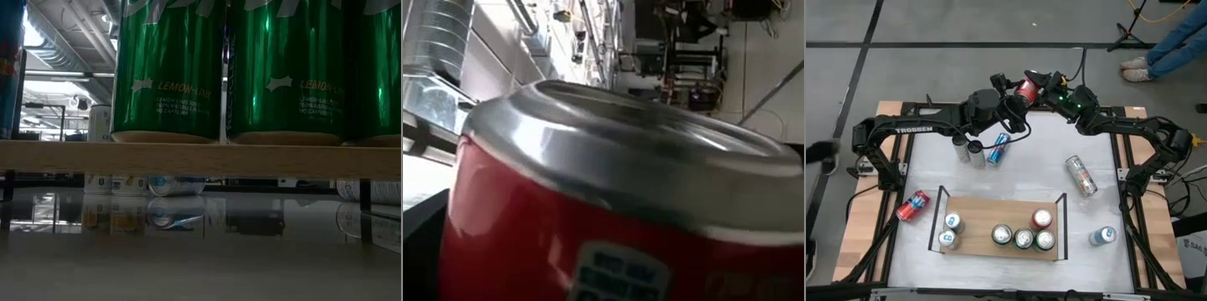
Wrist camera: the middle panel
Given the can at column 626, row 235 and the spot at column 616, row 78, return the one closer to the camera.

I'd say the can at column 626, row 235.

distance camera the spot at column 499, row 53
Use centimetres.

Looks like 383.4 cm.

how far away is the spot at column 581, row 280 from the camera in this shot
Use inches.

Around 2.4 in.

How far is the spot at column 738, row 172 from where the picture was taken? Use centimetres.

7.0 cm, roughly.

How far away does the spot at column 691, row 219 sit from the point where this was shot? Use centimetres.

The spot at column 691, row 219 sits about 6.1 cm away.

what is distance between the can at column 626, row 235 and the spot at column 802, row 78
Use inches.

They're about 138.2 in apart.

